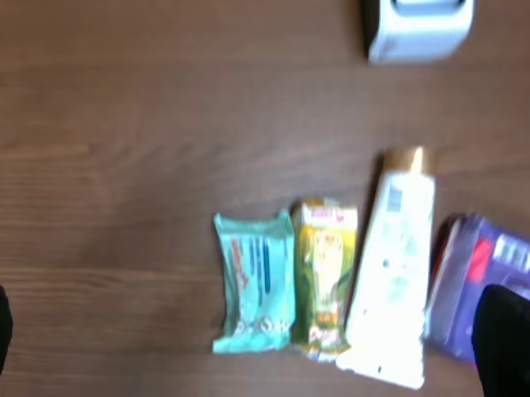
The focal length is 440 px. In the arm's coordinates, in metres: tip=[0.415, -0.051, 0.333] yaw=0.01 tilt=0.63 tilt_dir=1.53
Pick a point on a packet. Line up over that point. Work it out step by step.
Packet: pixel (254, 241)
Spot straight below the gripper: (218, 250)
Error right in the picture: about 0.033 m
Error up in the picture: about 0.010 m
Picture right, in the arm's axes = (cos(yaw), sin(yaw)) = (cos(0.01), sin(0.01)) = (1.000, 0.010)
Picture up, in the arm's axes = (-sin(yaw), cos(yaw)) = (-0.010, 1.000)
Move = error right * picture right + error up * picture up = 0.033 * (1.000, 0.010) + 0.010 * (-0.010, 1.000) = (0.033, 0.010) m
Target = tip + move = (0.415, -0.051) + (0.033, 0.010) = (0.448, -0.041) m
Distance to move = sqrt(0.033^2 + 0.010^2) = 0.034 m
Already lined up (within 0.02 m)? 0.034 >= 0.02, so no
